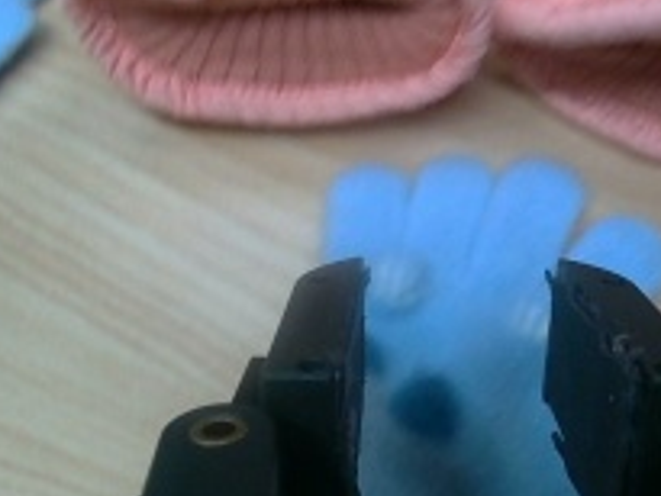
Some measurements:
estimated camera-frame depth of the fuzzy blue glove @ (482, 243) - 0.154 metres.
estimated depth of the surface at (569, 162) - 0.169 metres.
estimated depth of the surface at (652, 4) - 0.138 metres.
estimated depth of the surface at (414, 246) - 0.156 metres.
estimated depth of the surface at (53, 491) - 0.138 metres.
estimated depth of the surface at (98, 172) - 0.186 metres.
